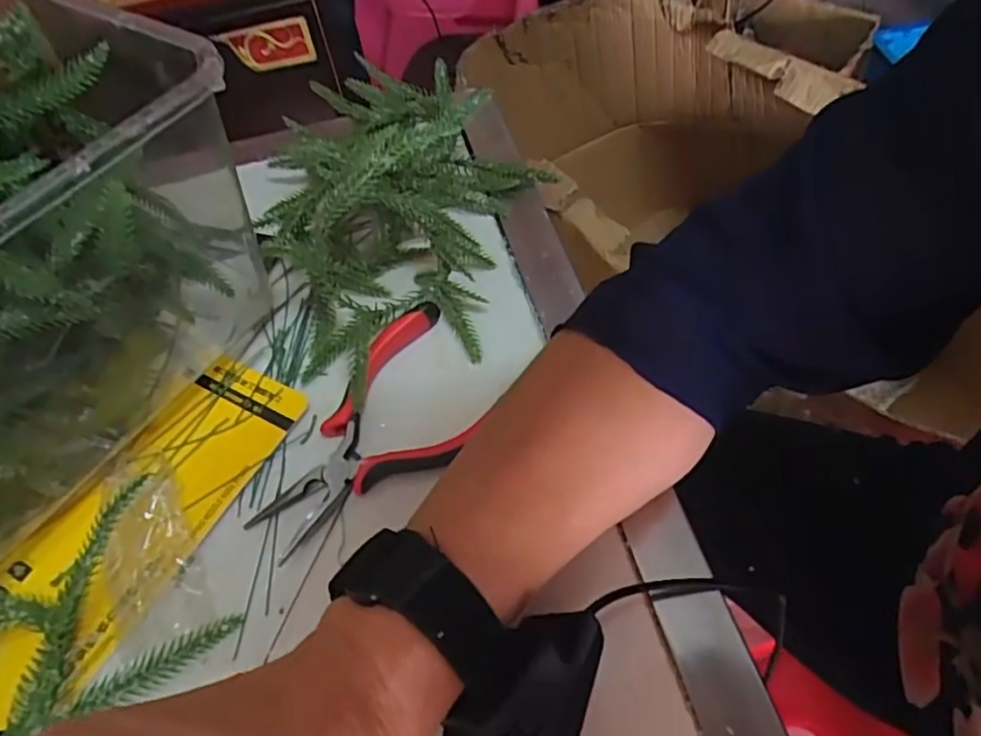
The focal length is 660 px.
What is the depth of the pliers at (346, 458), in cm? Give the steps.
Opposite edges: (425, 302), (274, 517)
Physical span parallel to the image plane ≈ 12.4 cm
Span in pixels = √((425 − 274)² + (517 − 302)²) = 263 px
Depth = focal length × physical span ÷ span in pixels = 660 × 12.4 ÷ 263 = 31.1 cm
